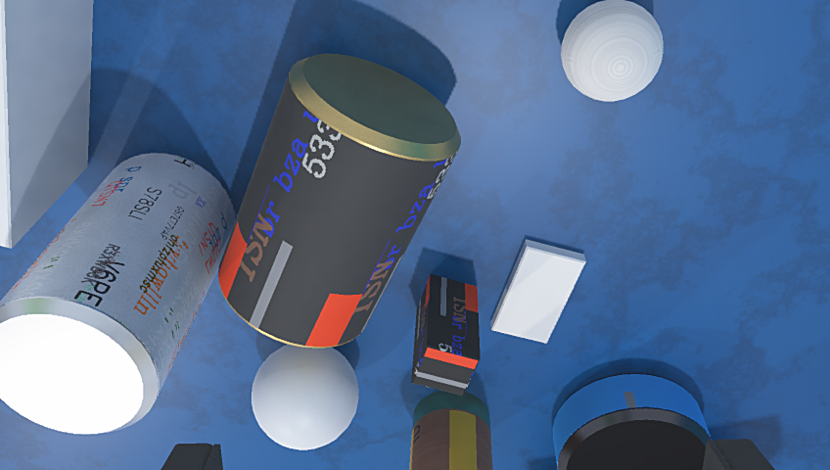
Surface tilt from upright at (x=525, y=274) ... 90°
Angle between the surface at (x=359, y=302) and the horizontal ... 42°
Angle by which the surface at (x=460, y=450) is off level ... 90°
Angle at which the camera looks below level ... 58°
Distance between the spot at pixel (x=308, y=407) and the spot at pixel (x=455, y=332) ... 0.084 m
